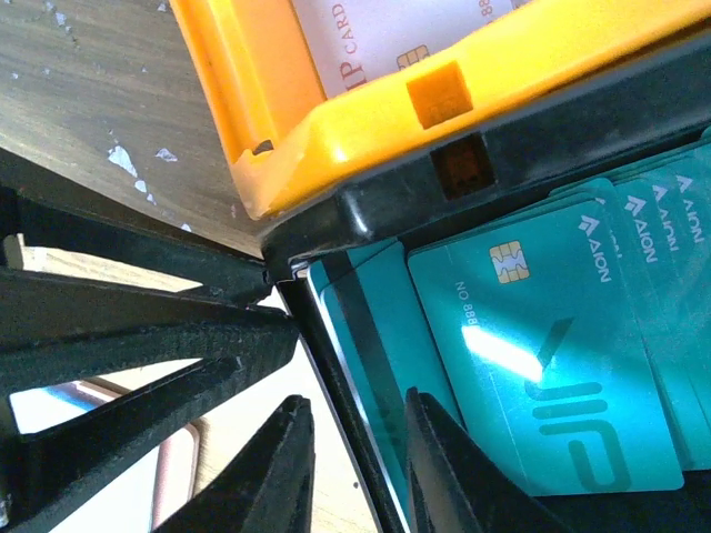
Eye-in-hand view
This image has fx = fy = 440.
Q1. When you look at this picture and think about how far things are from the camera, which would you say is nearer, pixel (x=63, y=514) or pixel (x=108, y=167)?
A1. Pixel (x=63, y=514).

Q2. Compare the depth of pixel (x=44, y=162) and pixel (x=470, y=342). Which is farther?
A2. Pixel (x=44, y=162).

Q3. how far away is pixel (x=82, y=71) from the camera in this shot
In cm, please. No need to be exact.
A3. 15 centimetres.

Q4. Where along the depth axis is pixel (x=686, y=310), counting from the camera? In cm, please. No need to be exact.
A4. 11 centimetres.

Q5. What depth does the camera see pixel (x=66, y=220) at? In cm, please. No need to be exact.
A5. 9 centimetres.

